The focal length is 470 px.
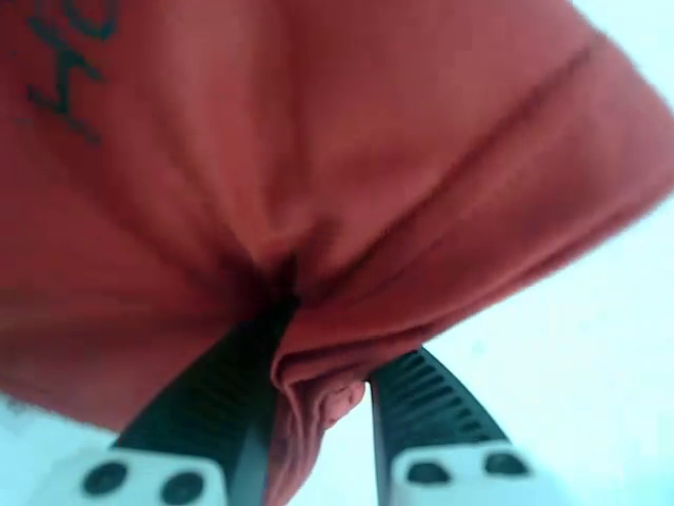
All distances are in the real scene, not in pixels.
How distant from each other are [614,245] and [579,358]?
0.124 feet

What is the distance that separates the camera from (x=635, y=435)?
15.1 cm

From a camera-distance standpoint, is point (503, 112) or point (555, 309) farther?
point (555, 309)

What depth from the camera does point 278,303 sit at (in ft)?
0.398

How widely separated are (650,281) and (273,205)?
9.7 centimetres

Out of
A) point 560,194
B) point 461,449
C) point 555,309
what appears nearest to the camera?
point 461,449

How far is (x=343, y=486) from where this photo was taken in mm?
170

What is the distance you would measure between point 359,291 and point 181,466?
0.056 meters

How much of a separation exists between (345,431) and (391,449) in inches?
2.92

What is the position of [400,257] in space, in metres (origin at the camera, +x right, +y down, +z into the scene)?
(0.012, 0.001, 0.112)

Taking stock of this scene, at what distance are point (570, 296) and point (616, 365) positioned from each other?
3.0 centimetres

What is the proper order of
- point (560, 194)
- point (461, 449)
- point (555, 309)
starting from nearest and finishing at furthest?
1. point (461, 449)
2. point (560, 194)
3. point (555, 309)

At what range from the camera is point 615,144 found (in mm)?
101

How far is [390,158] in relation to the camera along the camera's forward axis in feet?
0.328

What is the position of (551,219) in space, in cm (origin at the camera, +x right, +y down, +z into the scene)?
(4.6, -0.8, 10.8)

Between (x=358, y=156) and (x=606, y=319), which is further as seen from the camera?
(x=606, y=319)

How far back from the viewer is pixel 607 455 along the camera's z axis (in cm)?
15.7

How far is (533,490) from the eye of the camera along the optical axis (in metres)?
0.072

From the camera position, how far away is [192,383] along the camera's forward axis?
0.319ft

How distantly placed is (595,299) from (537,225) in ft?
0.109

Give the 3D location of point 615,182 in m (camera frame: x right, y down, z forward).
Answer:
(0.059, -0.015, 0.105)

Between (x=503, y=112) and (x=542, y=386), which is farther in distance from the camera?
(x=542, y=386)

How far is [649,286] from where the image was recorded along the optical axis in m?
0.122
